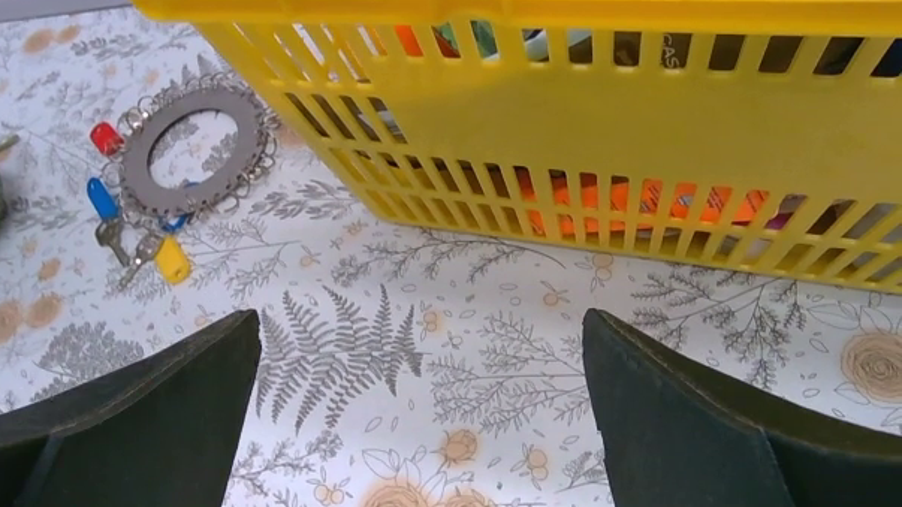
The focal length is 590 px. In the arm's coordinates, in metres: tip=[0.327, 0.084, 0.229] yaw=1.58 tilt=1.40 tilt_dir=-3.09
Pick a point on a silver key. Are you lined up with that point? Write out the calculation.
Silver key: at (109, 229)
Spot straight below the gripper: (514, 466)
Error right in the image ≈ -0.322 m
Error up in the image ≈ 0.196 m
Image right, in the arm's axes = (cos(yaw), sin(yaw)) = (cos(1.58), sin(1.58)) = (-0.009, 1.000)
Image up, in the arm's axes = (-sin(yaw), cos(yaw)) = (-1.000, -0.009)
Move = error right · image right + error up · image up = -0.322 · (-0.009, 1.000) + 0.196 · (-1.000, -0.009) = (-0.193, -0.324) m
New position = tip + move = (0.327, 0.084) + (-0.193, -0.324) = (0.134, -0.240) m
Distance to move = √((-0.193)² + (-0.324)²) = 0.377 m
Lined up (within 0.02 m)? 0.377 ≥ 0.02, so no
